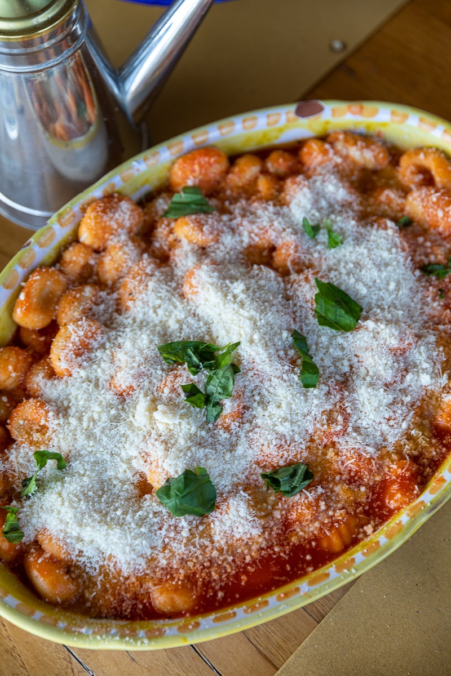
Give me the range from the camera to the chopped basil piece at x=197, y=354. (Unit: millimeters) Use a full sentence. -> The estimated depth of the chopped basil piece at x=197, y=354 from the camera is 538 millimeters.
